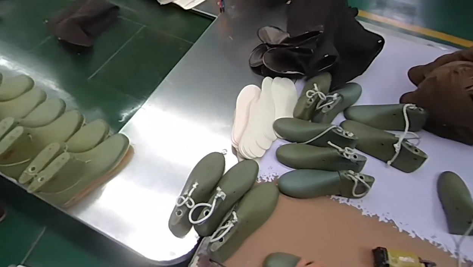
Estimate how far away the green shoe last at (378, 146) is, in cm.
75.0
